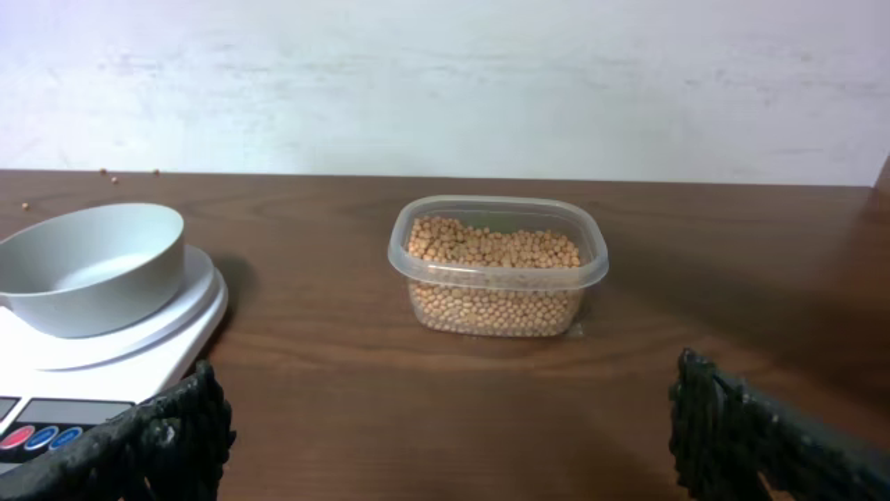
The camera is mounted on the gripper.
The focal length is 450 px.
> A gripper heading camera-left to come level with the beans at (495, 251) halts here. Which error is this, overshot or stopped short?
overshot
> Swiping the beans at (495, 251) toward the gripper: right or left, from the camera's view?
left
